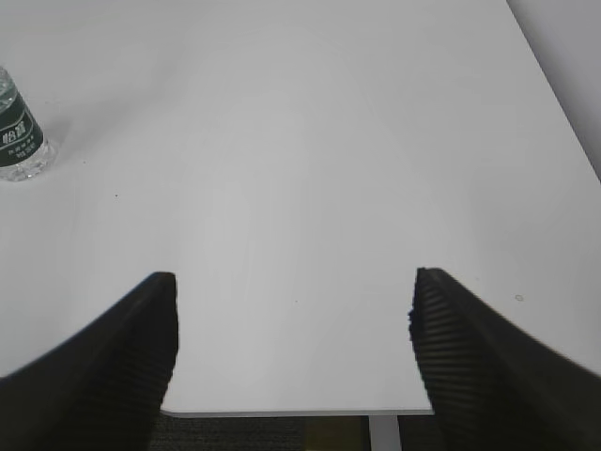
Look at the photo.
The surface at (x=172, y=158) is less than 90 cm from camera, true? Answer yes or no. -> Yes
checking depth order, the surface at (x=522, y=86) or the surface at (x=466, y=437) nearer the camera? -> The surface at (x=466, y=437)
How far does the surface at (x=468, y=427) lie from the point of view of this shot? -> 9.0 cm
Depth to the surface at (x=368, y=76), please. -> 55.5 cm
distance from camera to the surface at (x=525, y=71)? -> 57.0 cm
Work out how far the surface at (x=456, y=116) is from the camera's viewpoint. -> 51.8 cm
